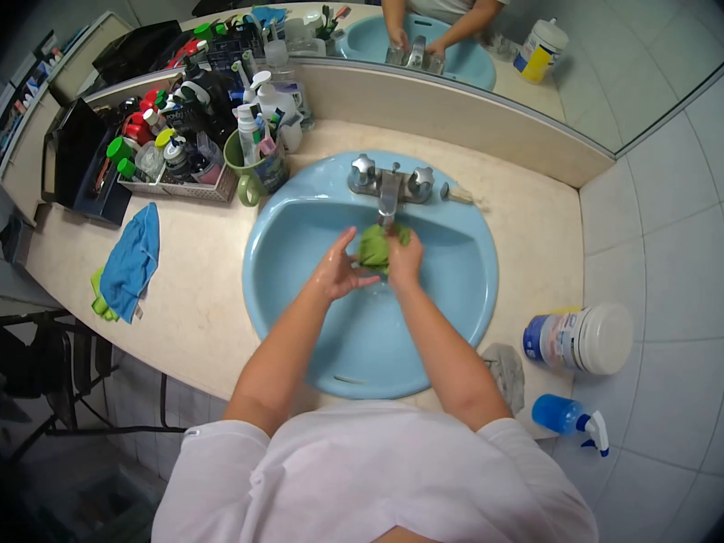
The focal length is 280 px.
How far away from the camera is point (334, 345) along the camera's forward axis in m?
0.508

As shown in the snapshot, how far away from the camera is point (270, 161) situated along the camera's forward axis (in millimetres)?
421

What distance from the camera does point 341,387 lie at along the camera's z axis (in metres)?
0.437

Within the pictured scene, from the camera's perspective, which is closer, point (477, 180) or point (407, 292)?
point (407, 292)

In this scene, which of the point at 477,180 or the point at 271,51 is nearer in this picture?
the point at 271,51

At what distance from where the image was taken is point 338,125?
0.542 meters

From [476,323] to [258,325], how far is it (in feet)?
1.260

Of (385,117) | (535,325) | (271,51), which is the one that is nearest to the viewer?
(271,51)

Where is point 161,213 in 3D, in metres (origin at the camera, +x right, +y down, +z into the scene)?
(-0.463, -0.127, 0.506)

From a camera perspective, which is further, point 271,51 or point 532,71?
point 532,71

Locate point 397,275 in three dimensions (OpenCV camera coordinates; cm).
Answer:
(5.6, 0.7, 44.2)

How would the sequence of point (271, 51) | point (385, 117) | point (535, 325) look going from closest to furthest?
point (271, 51), point (535, 325), point (385, 117)

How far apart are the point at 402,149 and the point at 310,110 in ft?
0.700

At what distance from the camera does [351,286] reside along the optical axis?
48.6 centimetres

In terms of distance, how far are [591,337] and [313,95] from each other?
656 mm

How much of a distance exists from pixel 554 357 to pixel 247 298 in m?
0.533

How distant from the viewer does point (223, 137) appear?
446 mm

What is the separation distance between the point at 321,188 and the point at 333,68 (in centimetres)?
23.2

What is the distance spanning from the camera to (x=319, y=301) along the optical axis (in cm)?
41.9

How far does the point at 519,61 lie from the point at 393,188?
675 millimetres

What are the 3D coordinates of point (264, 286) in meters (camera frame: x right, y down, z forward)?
(-0.173, 0.027, 0.472)

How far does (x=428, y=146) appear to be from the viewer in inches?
21.00

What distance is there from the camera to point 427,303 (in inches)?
16.32
